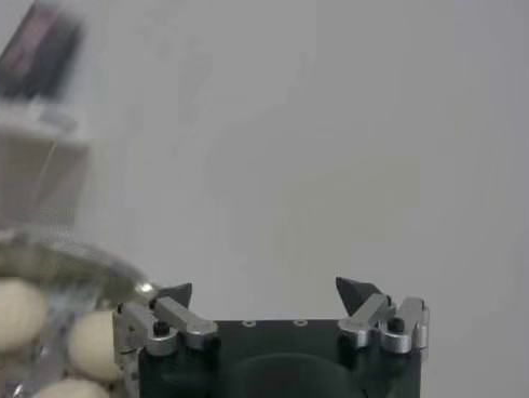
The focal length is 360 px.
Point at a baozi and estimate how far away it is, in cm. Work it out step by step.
Position in the image: (0, 315)
Edge pixels: (0, 279), (0, 350)
Size in the image = 350 - 279 = 71 px
Physical size ≈ 6.8 cm
Distance from the camera = focal length · physical size / size in the image = 360 · 6.8 / 71 = 34.5 cm
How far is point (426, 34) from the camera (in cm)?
46.4
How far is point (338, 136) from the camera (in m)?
0.515
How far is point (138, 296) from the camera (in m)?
0.399
